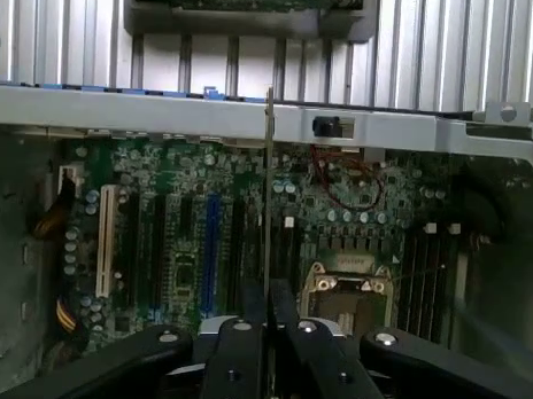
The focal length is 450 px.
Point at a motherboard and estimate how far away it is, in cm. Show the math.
Location: (164, 237)
Edge pixels: (63, 244), (405, 240)
Apparent size = √((405 − 63)² + (244 − 240)²) = 342 px
True size ≈ 27.5 cm
Depth = focal length × true size / apparent size = 450 × 27.5 / 342 = 36.2 cm
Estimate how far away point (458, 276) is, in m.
0.37
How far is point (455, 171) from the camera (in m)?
0.37
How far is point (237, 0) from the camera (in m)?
0.33
